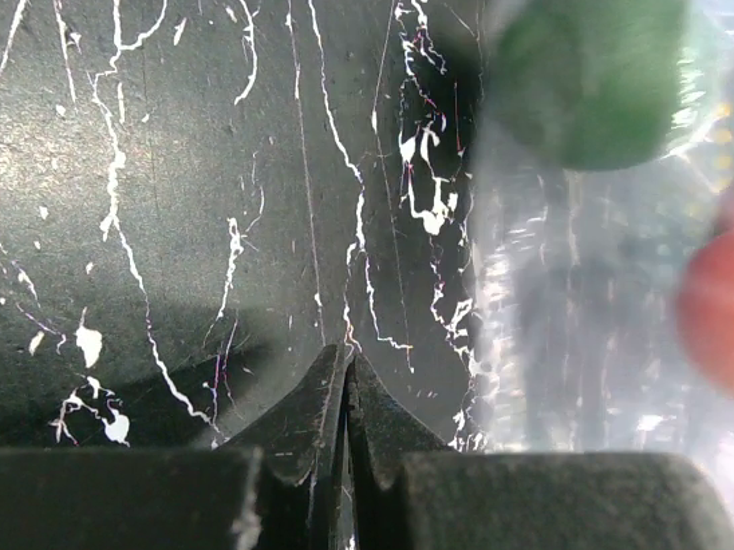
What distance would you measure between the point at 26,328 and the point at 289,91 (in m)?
0.092

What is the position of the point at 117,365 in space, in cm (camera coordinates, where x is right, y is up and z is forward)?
(-5.9, -2.2, 12.1)

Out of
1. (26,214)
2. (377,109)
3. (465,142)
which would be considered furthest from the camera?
(465,142)

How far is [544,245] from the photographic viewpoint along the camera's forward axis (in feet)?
0.911

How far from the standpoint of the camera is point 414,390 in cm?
20.7

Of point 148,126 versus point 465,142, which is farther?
point 465,142

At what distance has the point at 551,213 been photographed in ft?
0.917

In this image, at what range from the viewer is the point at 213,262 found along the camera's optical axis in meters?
0.138

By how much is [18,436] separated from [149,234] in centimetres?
5.2

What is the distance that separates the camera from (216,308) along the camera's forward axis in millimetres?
140

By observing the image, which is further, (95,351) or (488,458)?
(95,351)

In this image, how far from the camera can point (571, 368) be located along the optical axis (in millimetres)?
318

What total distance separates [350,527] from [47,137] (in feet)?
0.512

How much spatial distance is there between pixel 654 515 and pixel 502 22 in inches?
9.31

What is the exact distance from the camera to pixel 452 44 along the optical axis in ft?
0.673

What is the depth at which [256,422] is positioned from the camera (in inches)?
3.53

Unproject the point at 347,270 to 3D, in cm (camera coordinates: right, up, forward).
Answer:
(-0.6, 0.1, 17.4)

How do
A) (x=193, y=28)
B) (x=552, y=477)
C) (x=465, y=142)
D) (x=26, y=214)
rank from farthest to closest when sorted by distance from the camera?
(x=465, y=142) > (x=193, y=28) > (x=26, y=214) > (x=552, y=477)

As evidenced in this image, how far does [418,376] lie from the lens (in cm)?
20.8

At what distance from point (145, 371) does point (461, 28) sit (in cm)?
17.2

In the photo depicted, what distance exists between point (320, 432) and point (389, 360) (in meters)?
0.110

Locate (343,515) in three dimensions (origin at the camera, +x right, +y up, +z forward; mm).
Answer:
(-8, -85, 181)

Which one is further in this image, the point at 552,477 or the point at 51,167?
the point at 51,167
